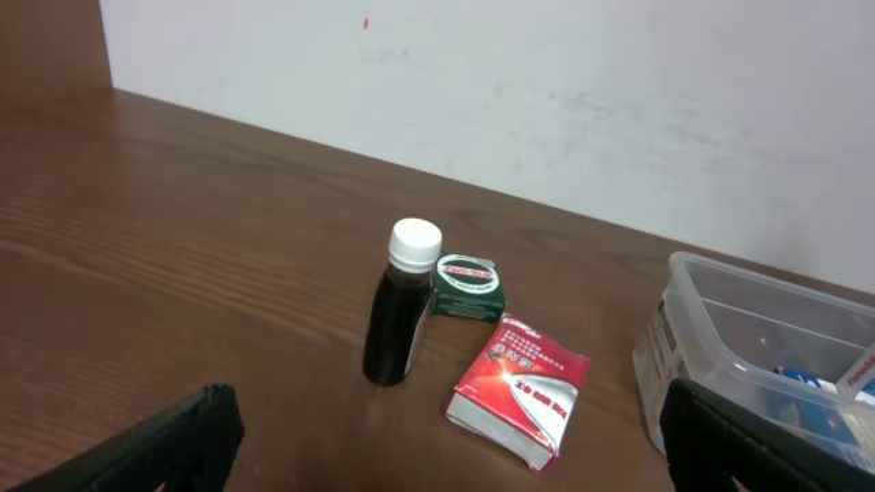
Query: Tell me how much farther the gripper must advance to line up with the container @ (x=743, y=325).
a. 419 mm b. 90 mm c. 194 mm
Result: c
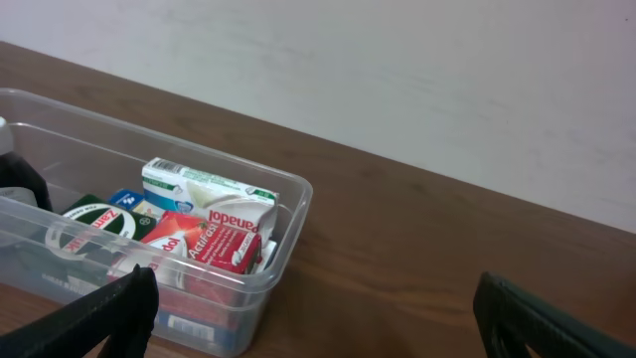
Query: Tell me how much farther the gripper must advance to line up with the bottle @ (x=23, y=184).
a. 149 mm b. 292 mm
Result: a
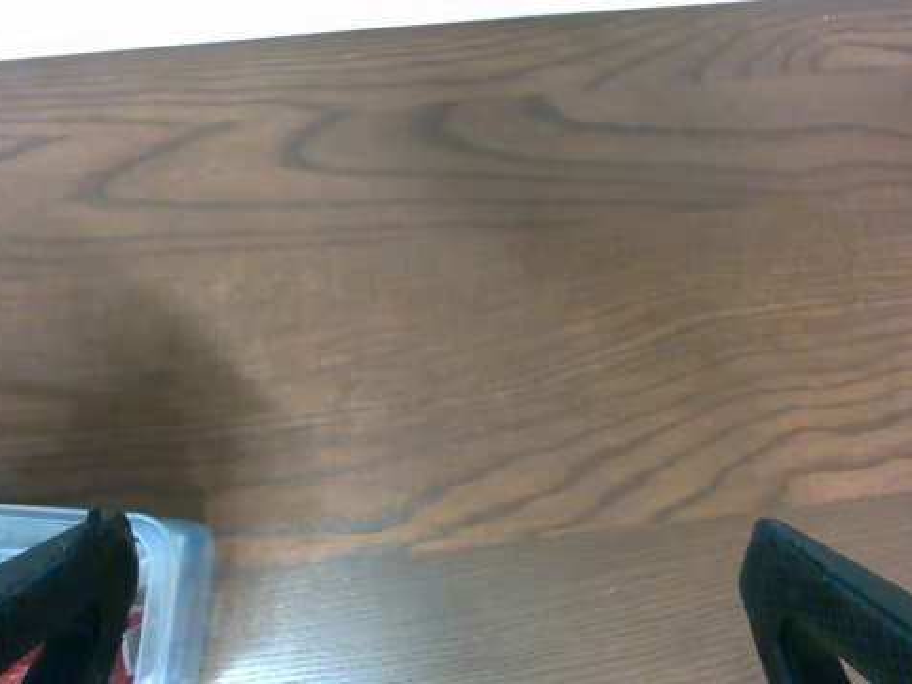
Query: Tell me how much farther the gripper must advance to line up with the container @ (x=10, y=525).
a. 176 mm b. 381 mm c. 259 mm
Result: a
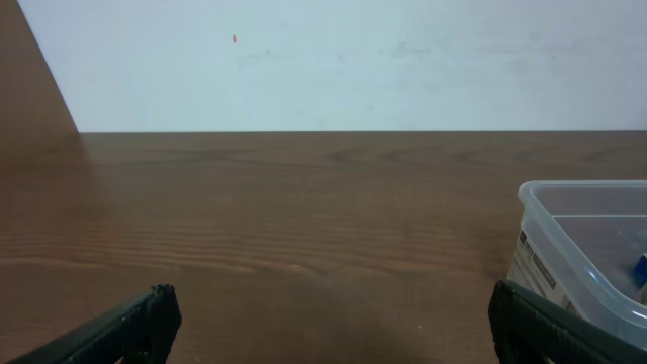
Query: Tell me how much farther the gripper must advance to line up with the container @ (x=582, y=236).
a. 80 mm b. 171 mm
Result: b
